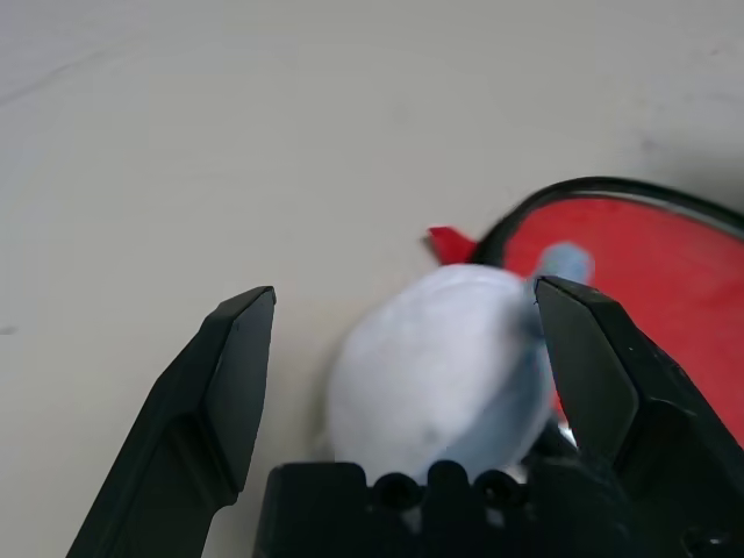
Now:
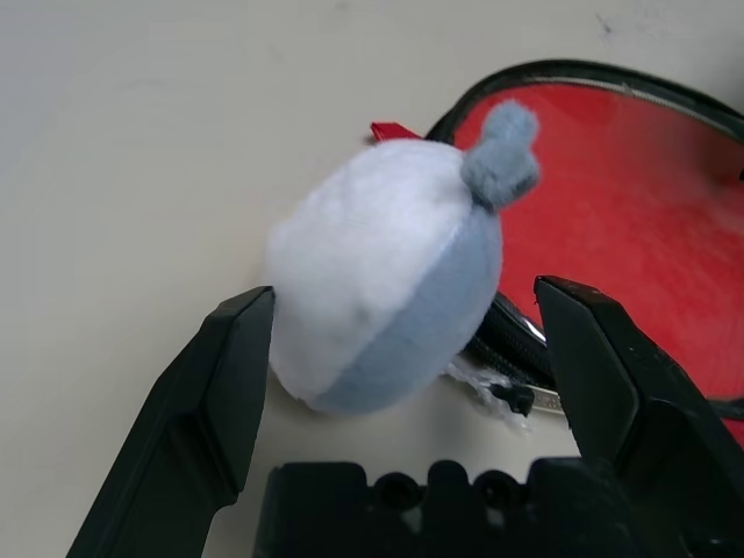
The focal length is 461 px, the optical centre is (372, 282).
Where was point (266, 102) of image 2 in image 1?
[332, 201]
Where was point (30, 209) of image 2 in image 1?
[126, 291]
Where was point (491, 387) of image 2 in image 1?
hidden
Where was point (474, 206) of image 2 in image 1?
[531, 331]
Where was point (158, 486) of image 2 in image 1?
on the gripper
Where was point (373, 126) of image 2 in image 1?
[429, 230]
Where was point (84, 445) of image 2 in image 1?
hidden
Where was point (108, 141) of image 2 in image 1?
[194, 231]
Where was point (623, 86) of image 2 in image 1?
[665, 202]
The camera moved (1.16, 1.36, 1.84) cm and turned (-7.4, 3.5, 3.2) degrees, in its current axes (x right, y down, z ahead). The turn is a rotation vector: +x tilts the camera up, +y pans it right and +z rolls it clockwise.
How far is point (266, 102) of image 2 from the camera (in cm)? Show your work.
In image 1: (332, 201)
Lens distortion: small
Corrected for the turn = (332, 201) rotated by (7.4, -3.5, -3.2) degrees = (295, 140)
Shift in y = 140 − 102 = 38 px
Pixels from centre = 140 − 282 = -142 px
Depth = (focal length × move down − pixels from centre × move ahead) / shift = (461 × 1.36 − (-142) × 1.84) / 38 = (626.96 − (-261.28)) / 38 = 888.24 / 38 = 23.4 cm
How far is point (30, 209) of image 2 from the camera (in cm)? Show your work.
In image 1: (126, 291)
Lens distortion: small
Corrected for the turn = (126, 291) rotated by (7.4, -3.5, -3.2) degrees = (87, 246)
Shift in x = 87 − 30 = 57 px
Pixels from centre = 87 − 372 = -285 px
Depth = (focal length × move right − pixels from centre × move ahead) / shift = (461 × 1.16 − (-285) × 1.84) / 57 = (534.76 − (-524.4)) / 57 = 1059.16 / 57 = 18.6 cm
